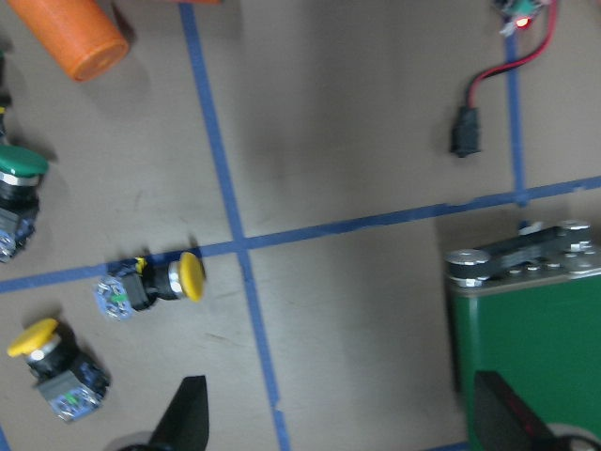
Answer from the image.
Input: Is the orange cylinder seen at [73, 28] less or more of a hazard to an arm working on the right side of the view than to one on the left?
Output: less
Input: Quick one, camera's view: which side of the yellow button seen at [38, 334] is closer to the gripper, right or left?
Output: right
